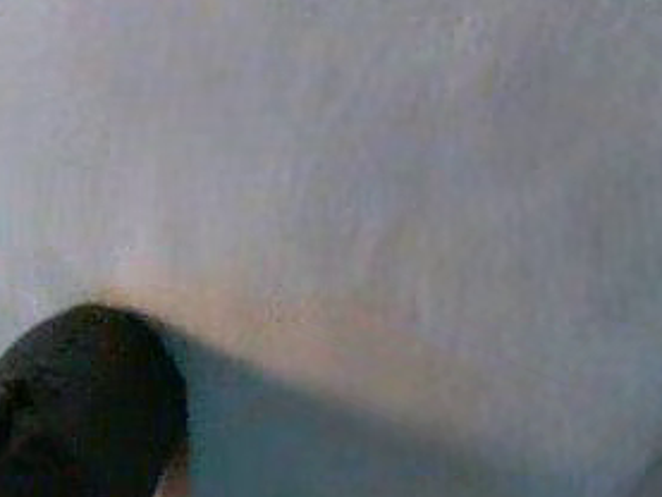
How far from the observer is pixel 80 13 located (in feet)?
0.317

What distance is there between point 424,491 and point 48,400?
35 millimetres

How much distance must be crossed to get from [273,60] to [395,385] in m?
0.031

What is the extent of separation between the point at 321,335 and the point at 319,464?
1.4cm

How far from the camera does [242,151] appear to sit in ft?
0.293

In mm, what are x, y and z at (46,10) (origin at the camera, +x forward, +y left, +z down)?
(99, 28, -23)

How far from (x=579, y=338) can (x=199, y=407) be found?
0.039 metres

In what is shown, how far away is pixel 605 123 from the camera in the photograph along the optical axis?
76 millimetres

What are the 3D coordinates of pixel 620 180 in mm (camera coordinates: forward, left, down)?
(76, -23, -5)

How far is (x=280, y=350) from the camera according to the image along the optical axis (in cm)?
9.1

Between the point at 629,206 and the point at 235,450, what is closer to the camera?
the point at 629,206

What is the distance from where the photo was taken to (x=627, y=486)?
0.086 metres

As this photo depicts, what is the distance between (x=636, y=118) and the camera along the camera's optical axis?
0.246ft

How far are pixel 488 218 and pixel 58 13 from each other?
4.8 cm

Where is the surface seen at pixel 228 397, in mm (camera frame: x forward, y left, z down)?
(96, 10, 15)

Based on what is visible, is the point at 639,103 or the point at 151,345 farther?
the point at 151,345

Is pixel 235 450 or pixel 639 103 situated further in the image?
pixel 235 450

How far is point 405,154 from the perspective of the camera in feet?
0.267

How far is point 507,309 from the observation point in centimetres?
8.2

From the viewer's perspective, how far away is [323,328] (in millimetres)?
89
